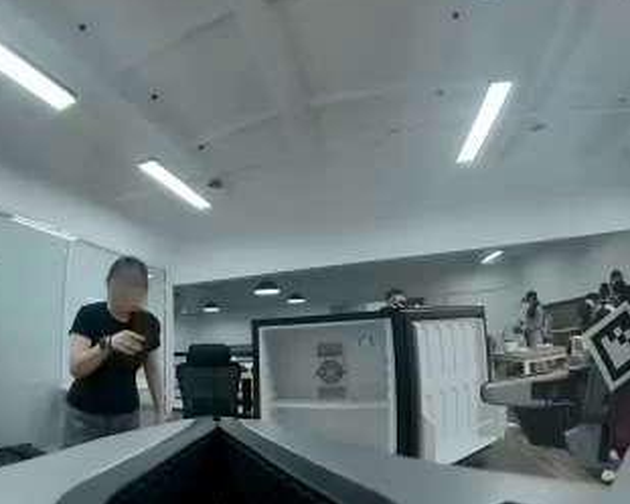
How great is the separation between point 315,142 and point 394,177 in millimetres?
1202

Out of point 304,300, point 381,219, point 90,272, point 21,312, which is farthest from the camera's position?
point 304,300

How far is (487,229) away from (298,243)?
256.7 cm

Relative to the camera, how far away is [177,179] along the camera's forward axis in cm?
291.8

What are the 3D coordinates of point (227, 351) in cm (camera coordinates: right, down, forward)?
(-62.2, 74.6, 214.6)

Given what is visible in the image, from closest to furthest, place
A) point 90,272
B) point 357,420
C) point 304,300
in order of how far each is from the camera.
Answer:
1. point 357,420
2. point 90,272
3. point 304,300

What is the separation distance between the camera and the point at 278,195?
15.291 ft

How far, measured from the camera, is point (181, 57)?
252.0 cm

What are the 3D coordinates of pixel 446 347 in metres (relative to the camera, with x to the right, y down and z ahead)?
(0.394, 0.268, 0.896)

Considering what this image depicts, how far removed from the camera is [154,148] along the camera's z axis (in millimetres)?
3394

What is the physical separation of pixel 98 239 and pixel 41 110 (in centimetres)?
169.1

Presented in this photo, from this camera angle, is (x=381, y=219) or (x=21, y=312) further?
(x=381, y=219)

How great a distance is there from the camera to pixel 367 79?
128.70 inches

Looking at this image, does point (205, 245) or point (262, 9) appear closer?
point (262, 9)

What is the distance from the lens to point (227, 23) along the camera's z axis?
2317mm

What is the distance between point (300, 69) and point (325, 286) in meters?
3.62

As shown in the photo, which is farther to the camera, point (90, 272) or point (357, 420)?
point (90, 272)

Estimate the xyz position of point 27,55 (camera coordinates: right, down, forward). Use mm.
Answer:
(-2308, -1841, 1644)

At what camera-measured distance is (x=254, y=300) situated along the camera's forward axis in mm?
5904

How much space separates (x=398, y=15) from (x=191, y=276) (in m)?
4.35

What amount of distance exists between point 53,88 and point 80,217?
6.289 ft

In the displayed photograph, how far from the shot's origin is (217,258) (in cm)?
467.0

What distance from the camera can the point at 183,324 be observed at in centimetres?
517.1
